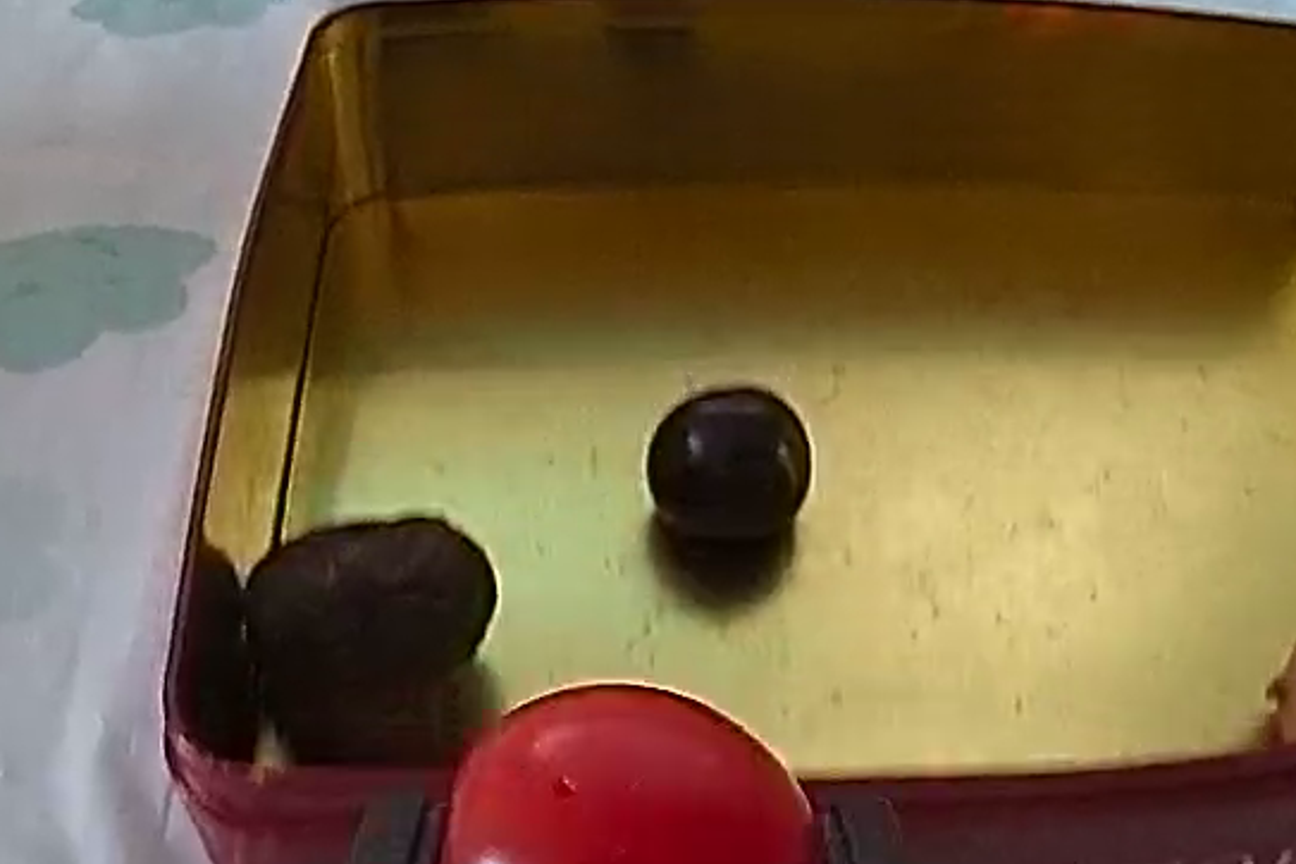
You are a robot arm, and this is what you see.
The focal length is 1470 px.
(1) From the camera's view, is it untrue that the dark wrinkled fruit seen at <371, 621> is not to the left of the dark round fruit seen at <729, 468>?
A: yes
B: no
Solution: A
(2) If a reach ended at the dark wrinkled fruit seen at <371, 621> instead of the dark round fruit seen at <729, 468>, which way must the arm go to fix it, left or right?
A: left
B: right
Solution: B
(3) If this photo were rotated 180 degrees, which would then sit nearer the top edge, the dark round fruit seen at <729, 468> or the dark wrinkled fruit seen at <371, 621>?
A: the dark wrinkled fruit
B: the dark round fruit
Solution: A
